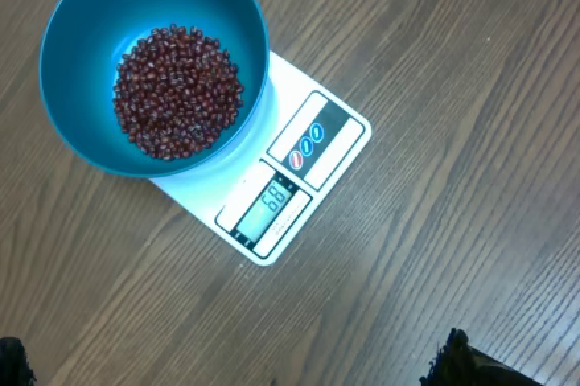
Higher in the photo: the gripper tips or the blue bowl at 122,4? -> the blue bowl at 122,4
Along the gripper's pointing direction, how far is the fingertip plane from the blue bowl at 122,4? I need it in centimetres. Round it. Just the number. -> 31
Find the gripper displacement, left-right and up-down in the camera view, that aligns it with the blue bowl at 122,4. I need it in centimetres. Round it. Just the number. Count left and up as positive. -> [+9, +7]
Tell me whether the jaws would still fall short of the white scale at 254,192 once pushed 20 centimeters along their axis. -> yep
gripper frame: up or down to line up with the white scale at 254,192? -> down
